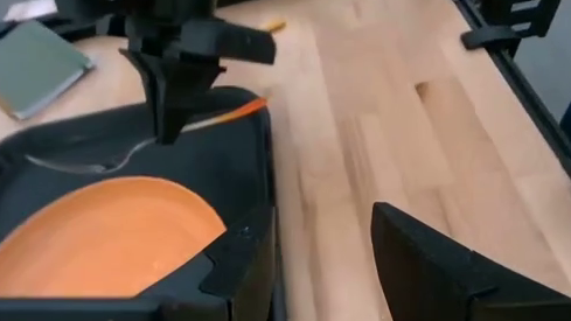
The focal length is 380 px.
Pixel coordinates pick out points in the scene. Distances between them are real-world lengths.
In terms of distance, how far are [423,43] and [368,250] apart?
264mm

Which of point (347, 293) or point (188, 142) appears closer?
point (347, 293)

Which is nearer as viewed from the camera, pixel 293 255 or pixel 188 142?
pixel 293 255

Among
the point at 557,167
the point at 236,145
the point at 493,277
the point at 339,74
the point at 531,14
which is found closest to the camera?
the point at 493,277

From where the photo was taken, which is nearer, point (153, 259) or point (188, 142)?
point (153, 259)

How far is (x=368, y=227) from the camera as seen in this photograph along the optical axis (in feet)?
1.045

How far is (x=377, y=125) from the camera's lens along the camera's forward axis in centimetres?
38.1

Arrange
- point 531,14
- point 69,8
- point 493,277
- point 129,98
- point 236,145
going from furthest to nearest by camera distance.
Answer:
point 531,14, point 129,98, point 236,145, point 69,8, point 493,277

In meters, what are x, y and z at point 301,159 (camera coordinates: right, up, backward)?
(0.016, 0.001, -0.375)

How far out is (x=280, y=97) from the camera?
0.432 meters

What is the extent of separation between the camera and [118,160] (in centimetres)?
42.4

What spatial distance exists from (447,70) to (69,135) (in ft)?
1.457

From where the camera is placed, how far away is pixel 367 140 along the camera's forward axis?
37.2cm

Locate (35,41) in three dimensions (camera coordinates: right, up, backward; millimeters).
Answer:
(-379, 181, -574)

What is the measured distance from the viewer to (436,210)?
31.5cm

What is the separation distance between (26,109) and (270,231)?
54.5cm

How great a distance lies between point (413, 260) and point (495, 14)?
0.659 m

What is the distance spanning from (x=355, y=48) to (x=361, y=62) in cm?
2.8

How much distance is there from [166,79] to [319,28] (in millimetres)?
280

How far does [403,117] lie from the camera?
0.380 m

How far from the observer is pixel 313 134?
390 millimetres

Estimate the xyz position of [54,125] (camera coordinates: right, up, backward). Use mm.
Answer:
(-277, 42, -454)

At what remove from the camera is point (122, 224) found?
0.361m
